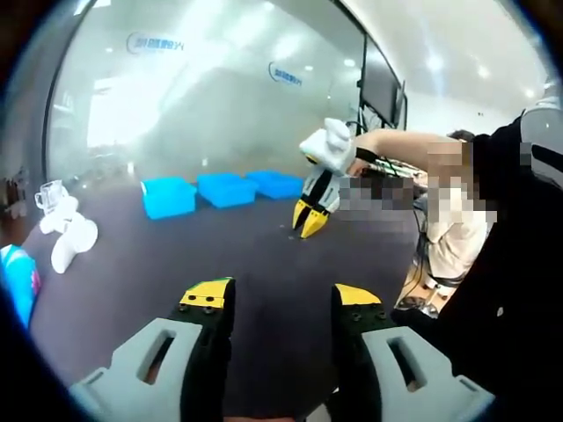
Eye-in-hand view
Input: How far away from the viewer does point (241, 210) sit?
Output: 432mm
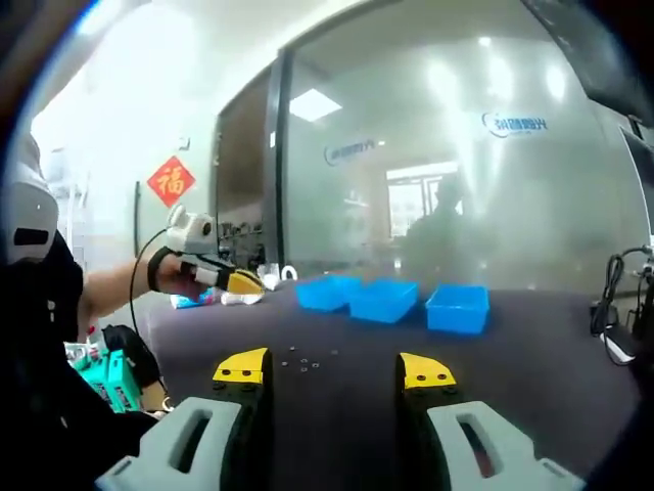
Input: How far away from the viewer does point (222, 263) sit?
Output: 308mm
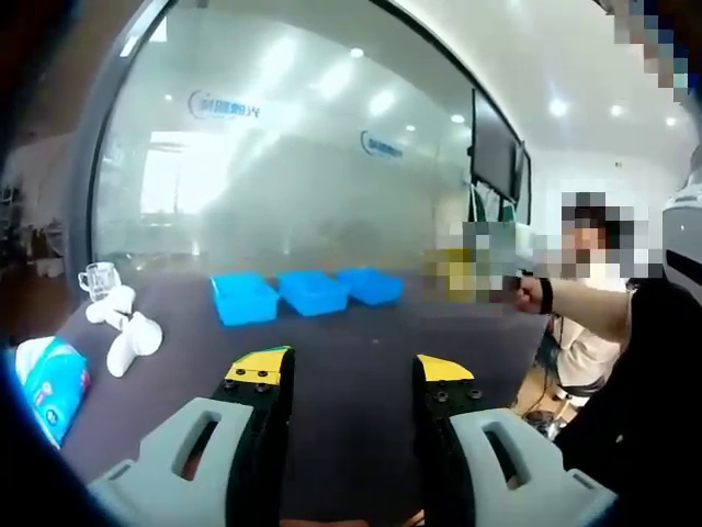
Input: How far away from the viewer does point (480, 208) sit?
Output: 901mm
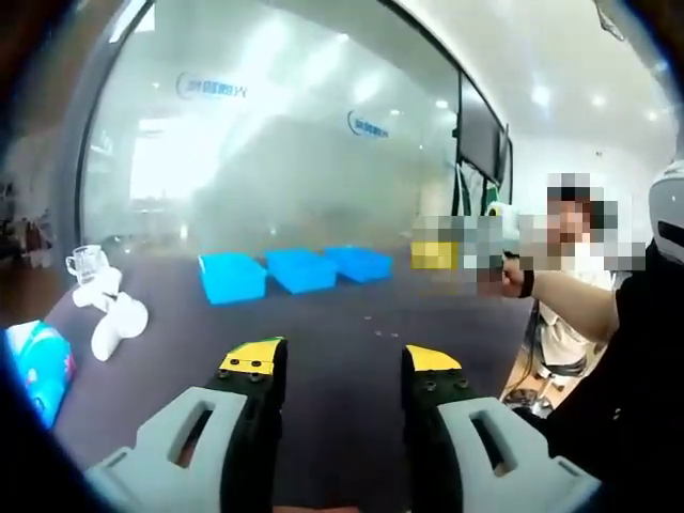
Input: How far away from the viewer does point (529, 153) sit?
Output: 2106mm
